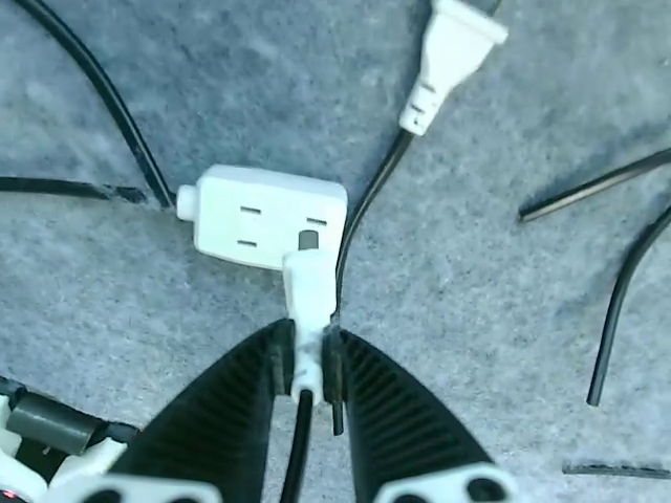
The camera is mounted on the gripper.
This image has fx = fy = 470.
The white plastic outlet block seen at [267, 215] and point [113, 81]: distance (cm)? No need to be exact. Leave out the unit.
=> 7
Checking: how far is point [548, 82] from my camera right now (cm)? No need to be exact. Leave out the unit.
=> 15
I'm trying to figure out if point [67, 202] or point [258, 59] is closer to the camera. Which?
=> point [258, 59]
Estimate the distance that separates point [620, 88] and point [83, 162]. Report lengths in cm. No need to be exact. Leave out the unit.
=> 18
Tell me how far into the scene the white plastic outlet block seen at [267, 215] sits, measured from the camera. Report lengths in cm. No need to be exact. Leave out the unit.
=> 16
